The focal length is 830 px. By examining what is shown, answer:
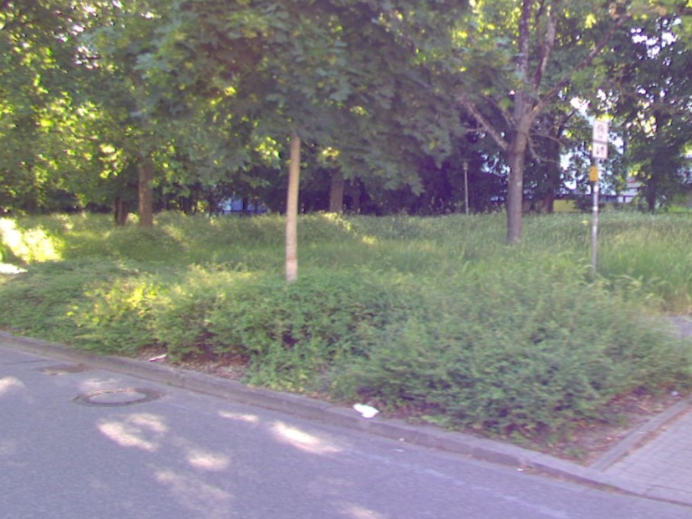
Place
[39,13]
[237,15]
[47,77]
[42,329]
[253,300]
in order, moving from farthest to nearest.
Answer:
1. [39,13]
2. [47,77]
3. [42,329]
4. [253,300]
5. [237,15]

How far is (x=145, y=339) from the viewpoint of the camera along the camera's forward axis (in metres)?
9.39

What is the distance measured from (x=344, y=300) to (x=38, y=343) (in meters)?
4.37

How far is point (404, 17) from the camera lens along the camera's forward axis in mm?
8667

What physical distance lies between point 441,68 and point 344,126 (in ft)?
4.57

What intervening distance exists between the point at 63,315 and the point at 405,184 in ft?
14.9

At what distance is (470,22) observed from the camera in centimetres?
943

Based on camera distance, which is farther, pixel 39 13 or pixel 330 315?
pixel 39 13

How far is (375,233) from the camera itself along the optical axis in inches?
1003

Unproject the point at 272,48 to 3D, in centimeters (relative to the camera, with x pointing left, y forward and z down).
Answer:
(76, 888, -217)

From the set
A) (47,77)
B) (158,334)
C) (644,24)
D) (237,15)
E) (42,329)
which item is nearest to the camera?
(237,15)

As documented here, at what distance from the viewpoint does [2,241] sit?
2974 cm

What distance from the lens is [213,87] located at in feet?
30.3

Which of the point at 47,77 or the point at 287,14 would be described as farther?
the point at 47,77

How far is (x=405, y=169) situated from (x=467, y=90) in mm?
1262

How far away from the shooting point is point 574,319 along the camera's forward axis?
6.62 m

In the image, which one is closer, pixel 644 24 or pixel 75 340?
pixel 75 340

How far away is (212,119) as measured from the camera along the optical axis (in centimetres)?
907

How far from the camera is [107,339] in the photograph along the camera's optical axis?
938 centimetres

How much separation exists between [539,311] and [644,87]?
2420 centimetres

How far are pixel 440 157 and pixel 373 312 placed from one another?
2.25 m

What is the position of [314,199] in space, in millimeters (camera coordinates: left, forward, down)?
(1568, 44819, -3116)

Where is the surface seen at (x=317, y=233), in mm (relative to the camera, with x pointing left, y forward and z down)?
(745, 23639, -718)
